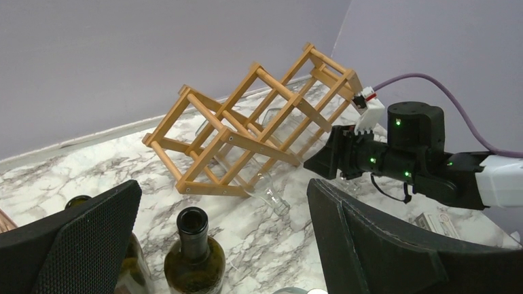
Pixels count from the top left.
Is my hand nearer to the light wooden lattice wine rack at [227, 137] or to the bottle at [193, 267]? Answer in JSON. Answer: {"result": "bottle"}
